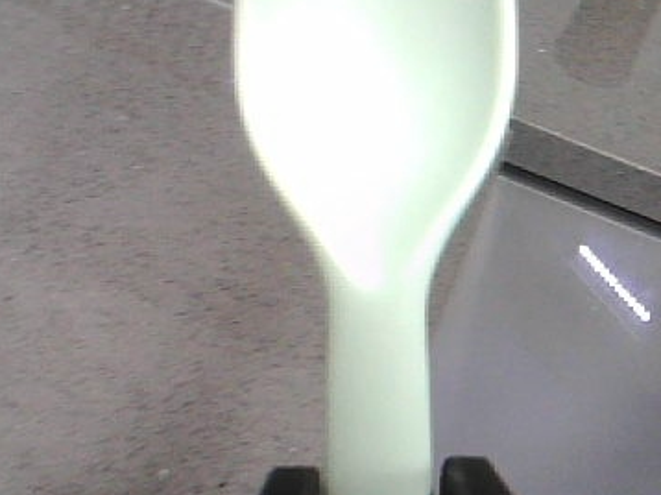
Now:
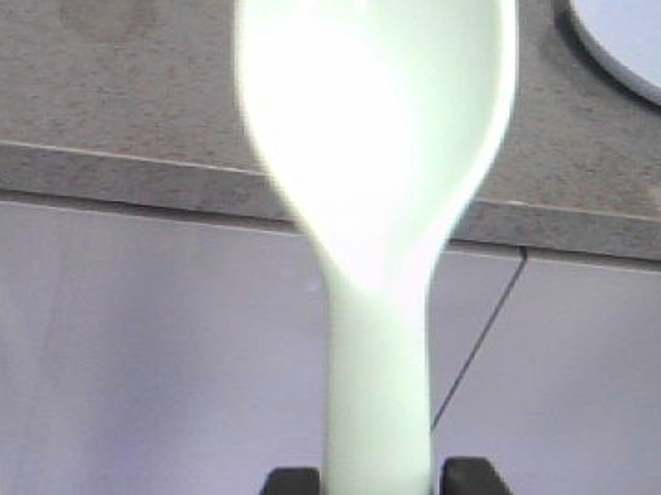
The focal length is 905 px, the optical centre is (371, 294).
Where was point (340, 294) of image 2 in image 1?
moved
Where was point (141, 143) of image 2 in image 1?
out of view
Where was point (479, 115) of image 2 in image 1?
moved
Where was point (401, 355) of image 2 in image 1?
moved
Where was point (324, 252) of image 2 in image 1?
moved
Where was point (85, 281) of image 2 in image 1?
[556, 271]
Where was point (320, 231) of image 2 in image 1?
moved
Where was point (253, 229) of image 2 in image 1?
out of view
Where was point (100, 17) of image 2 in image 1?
[641, 59]
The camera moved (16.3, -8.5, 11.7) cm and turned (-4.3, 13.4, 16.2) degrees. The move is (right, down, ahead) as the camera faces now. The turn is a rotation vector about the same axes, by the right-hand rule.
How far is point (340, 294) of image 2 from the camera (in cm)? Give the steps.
In image 1: it moved, so can't triangulate
Estimated depth ≈ 12.0 cm
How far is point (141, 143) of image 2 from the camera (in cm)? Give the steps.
In image 1: out of view, so can't triangulate
Estimated depth ≈ 56.4 cm
